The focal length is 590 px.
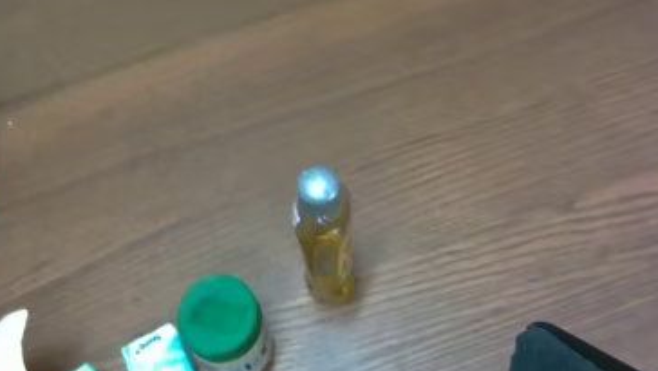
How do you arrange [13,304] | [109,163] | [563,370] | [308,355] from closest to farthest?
[563,370] → [308,355] → [13,304] → [109,163]

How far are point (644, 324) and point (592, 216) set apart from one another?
0.101 m

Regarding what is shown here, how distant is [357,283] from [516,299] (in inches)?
5.33

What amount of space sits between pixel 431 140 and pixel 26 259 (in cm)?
45.0

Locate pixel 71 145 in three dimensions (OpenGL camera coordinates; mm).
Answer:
(-313, 47, -674)

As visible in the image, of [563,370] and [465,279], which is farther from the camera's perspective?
[465,279]

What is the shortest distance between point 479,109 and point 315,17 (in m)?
0.243

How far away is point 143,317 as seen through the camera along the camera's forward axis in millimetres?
556

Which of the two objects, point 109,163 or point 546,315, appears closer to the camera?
point 546,315

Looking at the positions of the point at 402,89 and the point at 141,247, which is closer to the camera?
the point at 141,247

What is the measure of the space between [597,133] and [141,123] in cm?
49.3

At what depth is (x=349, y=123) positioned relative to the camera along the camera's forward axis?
659 mm

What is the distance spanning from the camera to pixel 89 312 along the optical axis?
561 millimetres

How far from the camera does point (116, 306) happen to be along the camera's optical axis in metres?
0.563

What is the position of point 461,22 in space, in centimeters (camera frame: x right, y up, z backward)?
(15.7, 19.7, -72.5)

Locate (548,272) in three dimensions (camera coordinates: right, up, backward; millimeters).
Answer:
(188, -74, -557)

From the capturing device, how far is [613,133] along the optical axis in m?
0.629

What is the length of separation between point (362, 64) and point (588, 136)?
9.73 inches

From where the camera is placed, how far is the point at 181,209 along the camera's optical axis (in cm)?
61.7

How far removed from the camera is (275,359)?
0.530 metres

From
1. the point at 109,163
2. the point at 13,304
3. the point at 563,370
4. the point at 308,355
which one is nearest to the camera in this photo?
the point at 563,370

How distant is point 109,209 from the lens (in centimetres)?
62.1

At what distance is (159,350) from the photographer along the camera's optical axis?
0.514 m
